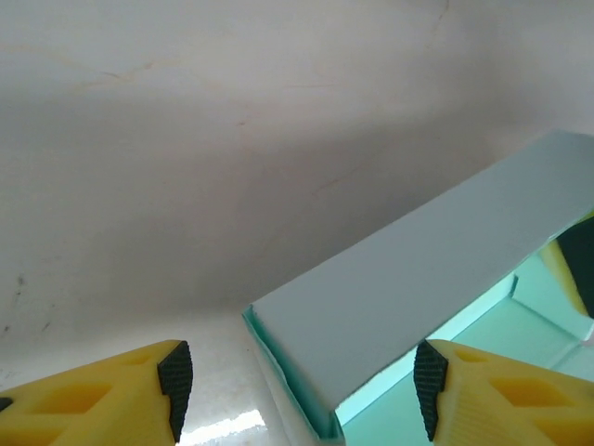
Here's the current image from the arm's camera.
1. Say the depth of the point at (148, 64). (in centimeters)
14 centimeters
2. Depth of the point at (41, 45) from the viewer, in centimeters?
13 centimeters
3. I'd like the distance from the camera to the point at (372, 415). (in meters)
0.15 meters
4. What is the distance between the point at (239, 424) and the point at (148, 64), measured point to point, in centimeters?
15 centimeters
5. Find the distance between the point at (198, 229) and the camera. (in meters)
0.15 meters
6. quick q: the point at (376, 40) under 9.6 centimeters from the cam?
no
